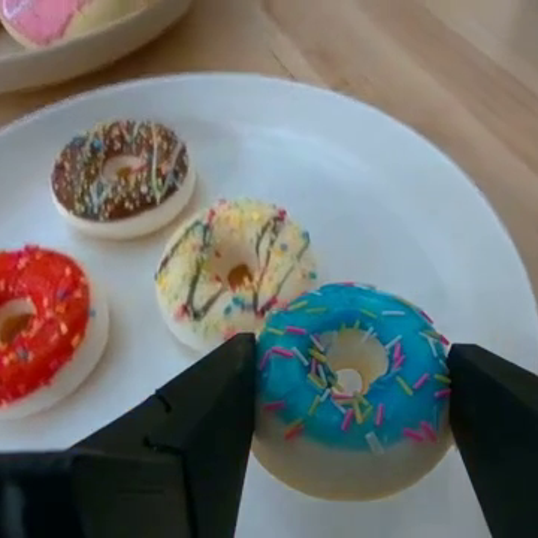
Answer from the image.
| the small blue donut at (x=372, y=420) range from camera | 9.3 cm |
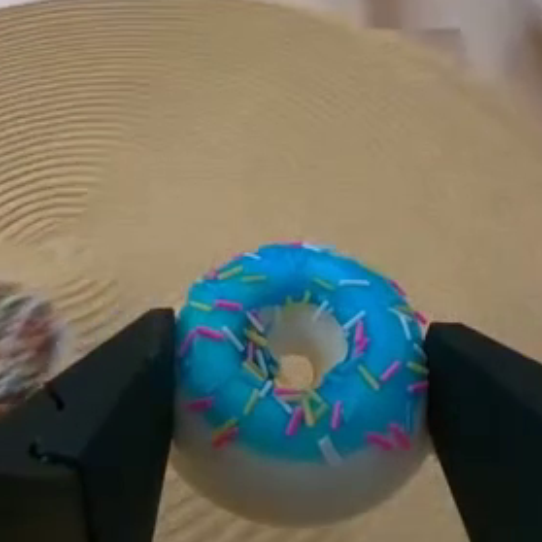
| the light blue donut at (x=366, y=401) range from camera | 9.4 cm |
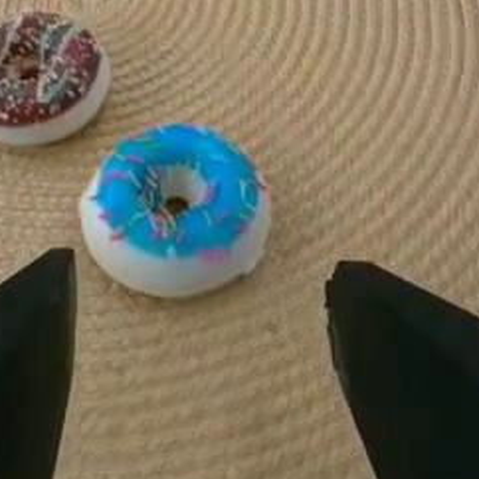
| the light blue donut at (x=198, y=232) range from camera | 16.1 cm |
